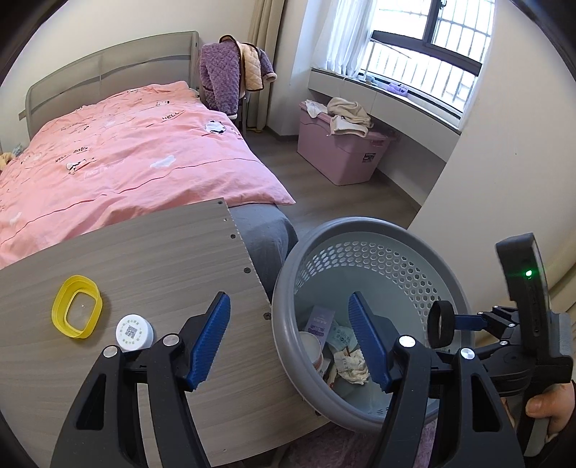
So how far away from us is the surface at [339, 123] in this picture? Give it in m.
That's 1.211 m.
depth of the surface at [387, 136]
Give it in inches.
Somewhere near 52.3 in.
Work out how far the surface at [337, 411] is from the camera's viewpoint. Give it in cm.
It's 13.3 cm away.
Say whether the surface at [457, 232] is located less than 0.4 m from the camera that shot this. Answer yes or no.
No
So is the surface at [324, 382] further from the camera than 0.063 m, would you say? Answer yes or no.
Yes
